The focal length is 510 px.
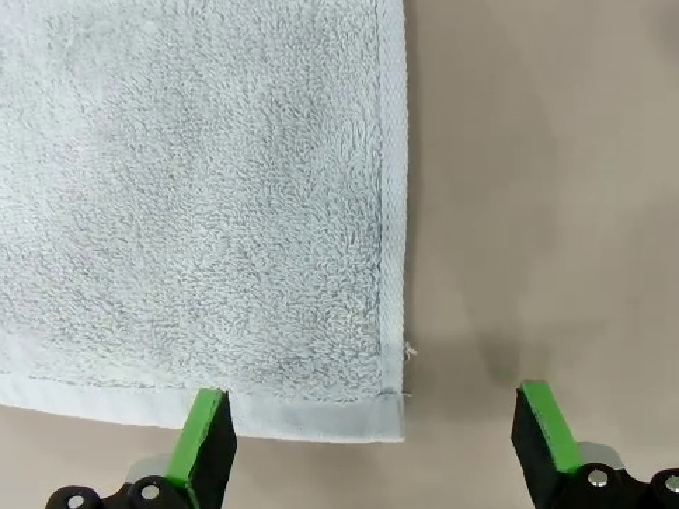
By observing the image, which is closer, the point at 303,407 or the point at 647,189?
the point at 647,189

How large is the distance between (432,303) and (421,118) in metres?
0.053

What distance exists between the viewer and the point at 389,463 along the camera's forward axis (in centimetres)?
16.6

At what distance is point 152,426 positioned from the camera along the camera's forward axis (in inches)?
6.74

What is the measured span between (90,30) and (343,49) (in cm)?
7.7

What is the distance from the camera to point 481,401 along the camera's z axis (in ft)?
0.507

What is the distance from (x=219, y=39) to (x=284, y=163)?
0.039 m

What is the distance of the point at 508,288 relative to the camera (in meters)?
0.142

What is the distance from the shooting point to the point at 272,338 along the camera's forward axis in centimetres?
15.4

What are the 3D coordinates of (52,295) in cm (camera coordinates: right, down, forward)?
(-10.0, 1.4, 15.8)

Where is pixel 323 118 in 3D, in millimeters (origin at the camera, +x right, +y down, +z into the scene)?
(-5, -36, 132)

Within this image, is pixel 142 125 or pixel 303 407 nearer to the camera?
pixel 142 125

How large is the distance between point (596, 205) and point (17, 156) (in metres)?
0.181

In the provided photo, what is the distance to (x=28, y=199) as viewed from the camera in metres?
0.148

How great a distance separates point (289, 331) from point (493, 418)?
72 millimetres

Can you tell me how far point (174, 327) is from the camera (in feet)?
0.513

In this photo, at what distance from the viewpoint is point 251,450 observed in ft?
0.557

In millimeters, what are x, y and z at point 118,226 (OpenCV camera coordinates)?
(-68, -9, 148)

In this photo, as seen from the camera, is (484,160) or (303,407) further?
(303,407)

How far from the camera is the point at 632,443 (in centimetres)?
15.5

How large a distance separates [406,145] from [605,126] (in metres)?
0.056
